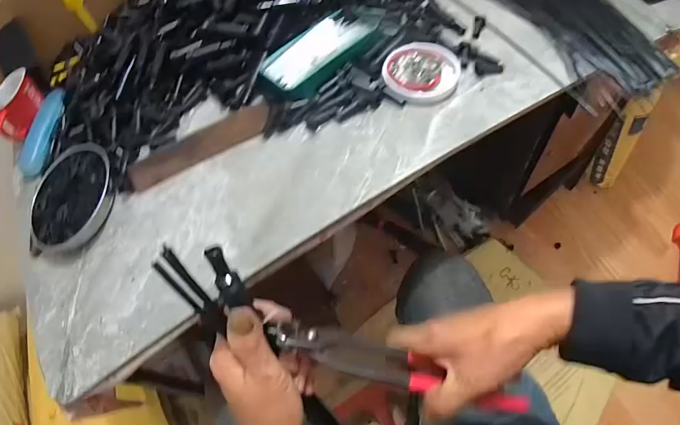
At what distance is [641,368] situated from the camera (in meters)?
0.221

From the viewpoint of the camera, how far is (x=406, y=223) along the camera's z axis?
1.316m

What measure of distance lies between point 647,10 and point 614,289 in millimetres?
630

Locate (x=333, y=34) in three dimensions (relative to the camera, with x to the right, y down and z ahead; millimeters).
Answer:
(-14, -226, 517)

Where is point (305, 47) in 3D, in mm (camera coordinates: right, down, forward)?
(-48, -204, 510)

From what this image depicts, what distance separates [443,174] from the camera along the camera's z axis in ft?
3.910

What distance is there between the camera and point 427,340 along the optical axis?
0.967ft

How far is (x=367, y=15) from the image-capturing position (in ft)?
1.800

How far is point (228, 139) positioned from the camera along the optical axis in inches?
19.07

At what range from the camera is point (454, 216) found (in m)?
1.216

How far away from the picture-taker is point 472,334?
0.272 metres

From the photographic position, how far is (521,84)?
19.08 inches

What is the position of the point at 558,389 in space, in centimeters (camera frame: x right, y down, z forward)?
(58.2, 48.0, 99.0)

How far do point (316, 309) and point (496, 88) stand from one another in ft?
2.724

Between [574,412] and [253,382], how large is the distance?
1.056 metres

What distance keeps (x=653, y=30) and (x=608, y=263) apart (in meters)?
0.831

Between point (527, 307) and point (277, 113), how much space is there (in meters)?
0.345
